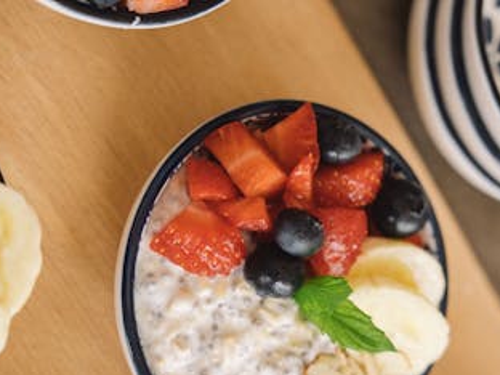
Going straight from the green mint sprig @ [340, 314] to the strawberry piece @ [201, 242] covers five centimetres.
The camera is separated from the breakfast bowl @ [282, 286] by forty-four centimetres.
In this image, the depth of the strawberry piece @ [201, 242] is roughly forty-four centimetres.
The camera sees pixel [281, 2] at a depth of forty-nine centimetres.
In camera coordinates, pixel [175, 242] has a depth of forty-four centimetres.
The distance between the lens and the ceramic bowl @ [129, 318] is forty-four centimetres.
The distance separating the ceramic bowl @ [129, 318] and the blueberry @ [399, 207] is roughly nine centimetres.
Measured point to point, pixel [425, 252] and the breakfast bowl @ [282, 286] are six centimetres apart.
